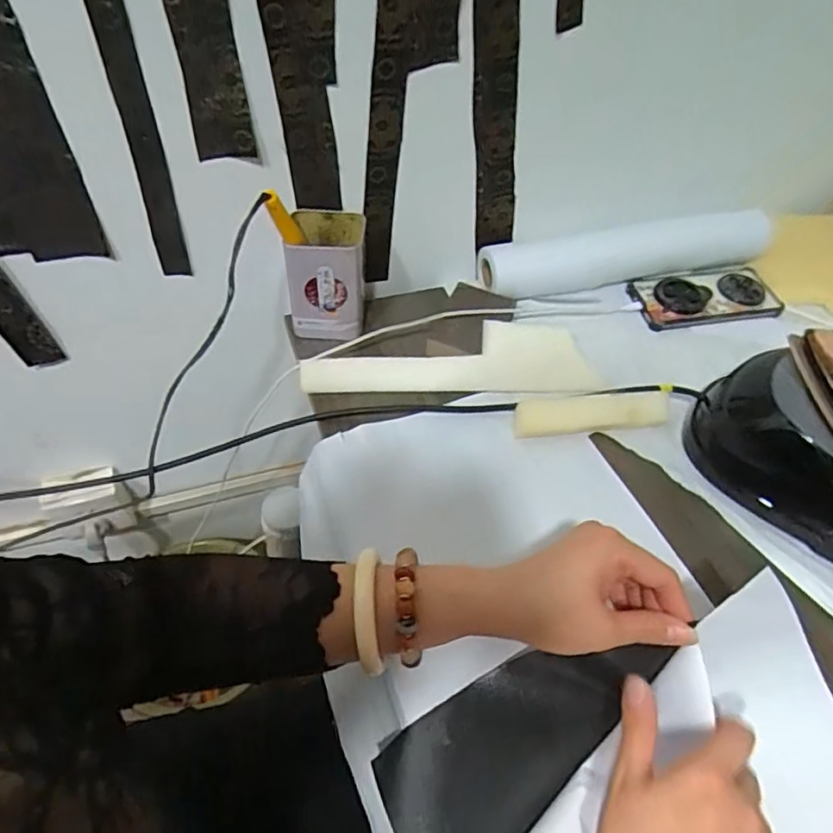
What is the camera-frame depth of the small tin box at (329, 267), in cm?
59.5
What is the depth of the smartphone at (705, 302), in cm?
68.1
